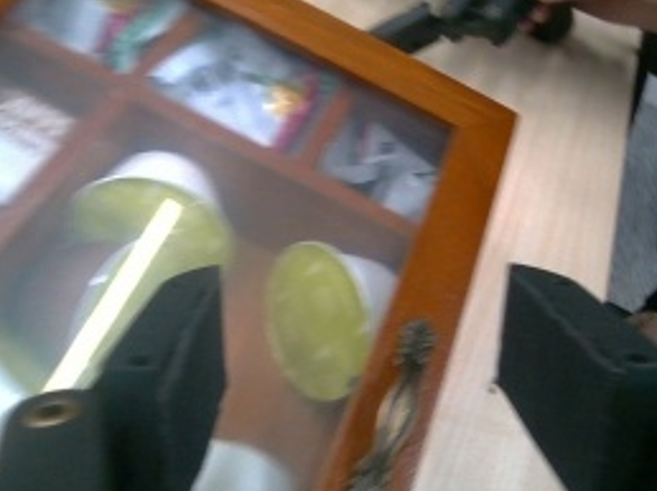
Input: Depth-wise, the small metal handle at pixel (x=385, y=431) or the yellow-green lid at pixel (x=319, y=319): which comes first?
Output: the small metal handle
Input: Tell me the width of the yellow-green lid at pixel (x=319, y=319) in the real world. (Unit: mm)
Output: 30 mm
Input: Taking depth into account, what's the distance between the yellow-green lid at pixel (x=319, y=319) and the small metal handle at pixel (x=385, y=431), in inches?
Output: 1.6 in
